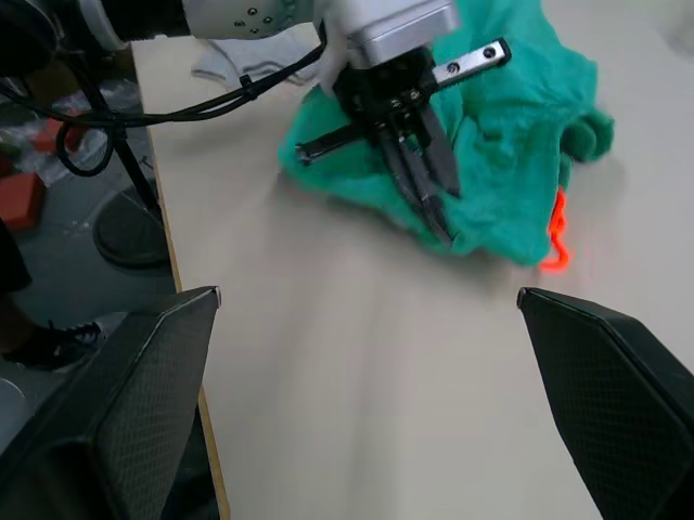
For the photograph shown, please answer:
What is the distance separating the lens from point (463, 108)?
0.925 ft

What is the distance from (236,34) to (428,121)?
13.9cm

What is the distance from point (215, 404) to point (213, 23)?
0.221 m

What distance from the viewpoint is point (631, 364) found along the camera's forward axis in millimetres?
64

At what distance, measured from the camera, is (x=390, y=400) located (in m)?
0.205

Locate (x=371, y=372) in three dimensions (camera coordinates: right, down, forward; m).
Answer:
(0.012, 0.058, 0.215)

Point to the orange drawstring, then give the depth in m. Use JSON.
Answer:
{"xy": [558, 232], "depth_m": 0.262}

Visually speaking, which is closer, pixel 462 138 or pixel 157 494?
pixel 157 494

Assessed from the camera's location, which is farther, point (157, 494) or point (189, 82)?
point (189, 82)

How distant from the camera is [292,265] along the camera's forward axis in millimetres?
261

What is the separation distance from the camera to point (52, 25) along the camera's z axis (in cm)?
22.8

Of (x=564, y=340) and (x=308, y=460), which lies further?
(x=308, y=460)

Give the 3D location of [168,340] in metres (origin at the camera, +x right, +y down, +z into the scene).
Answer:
(-0.031, 0.014, 0.074)

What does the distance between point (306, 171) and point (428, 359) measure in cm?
12.9

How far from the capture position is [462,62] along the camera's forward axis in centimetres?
22.6

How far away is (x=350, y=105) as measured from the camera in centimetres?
23.0

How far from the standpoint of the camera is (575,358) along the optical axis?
7.8 cm

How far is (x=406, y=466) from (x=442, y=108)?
208 mm
